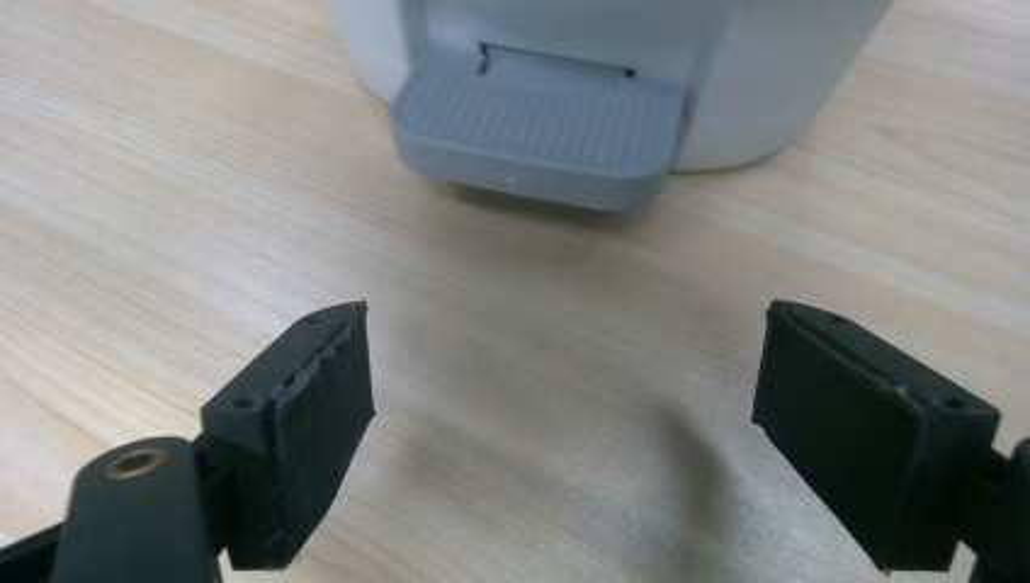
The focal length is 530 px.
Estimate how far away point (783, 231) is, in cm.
15.1
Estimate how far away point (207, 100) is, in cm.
17.1
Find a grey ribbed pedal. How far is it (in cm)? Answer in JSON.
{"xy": [528, 125], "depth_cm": 12.5}
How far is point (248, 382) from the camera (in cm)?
6.7
